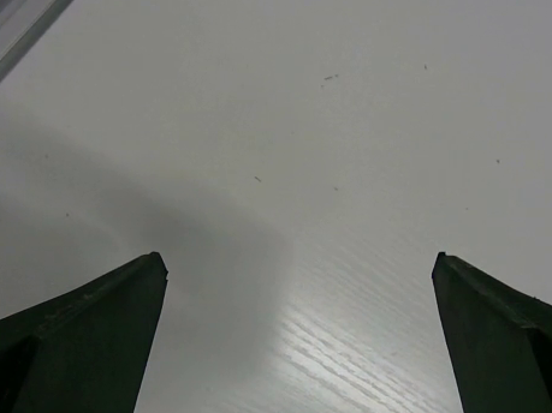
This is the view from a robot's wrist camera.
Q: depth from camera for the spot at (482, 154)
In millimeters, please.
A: 281
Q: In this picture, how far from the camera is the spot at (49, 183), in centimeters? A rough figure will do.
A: 22
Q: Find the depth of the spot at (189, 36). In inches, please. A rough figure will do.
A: 10
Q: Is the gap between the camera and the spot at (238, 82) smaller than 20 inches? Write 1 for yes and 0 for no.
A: 1
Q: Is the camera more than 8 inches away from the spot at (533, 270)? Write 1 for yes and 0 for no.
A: 1
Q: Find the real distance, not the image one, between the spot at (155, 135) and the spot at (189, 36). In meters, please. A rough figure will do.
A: 0.06
